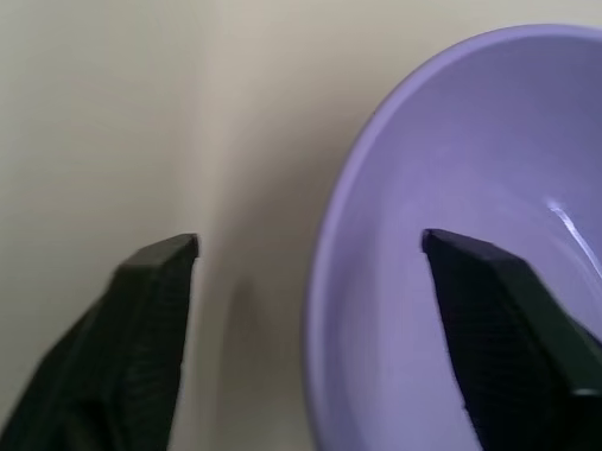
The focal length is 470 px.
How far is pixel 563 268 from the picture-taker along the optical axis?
0.468 ft

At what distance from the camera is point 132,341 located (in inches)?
2.49

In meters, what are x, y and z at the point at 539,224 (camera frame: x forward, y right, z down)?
(0.140, 0.071, 0.000)

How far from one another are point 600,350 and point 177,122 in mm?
109

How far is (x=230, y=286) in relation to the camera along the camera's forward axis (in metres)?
0.120

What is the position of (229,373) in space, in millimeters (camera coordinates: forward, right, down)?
(108, -16, 34)

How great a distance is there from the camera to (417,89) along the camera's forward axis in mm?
88

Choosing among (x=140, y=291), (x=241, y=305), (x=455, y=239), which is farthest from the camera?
(x=241, y=305)

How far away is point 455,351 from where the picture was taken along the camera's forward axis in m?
0.088

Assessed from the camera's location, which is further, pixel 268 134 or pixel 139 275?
pixel 268 134

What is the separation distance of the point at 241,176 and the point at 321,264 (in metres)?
0.061

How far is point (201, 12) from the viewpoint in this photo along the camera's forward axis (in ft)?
0.454

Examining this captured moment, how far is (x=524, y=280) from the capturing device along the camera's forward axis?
0.073 m

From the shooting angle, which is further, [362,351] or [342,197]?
[362,351]

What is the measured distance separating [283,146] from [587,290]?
0.103 metres

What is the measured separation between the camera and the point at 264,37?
14.2 cm

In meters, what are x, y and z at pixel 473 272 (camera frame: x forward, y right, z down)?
(0.079, 0.029, 0.008)

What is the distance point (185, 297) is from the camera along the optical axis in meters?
0.091

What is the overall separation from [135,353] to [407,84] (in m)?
0.065

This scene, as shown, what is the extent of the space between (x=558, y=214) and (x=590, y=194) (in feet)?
0.035

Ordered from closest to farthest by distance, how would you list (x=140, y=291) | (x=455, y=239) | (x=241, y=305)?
(x=140, y=291)
(x=455, y=239)
(x=241, y=305)

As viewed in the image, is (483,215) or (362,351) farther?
(483,215)
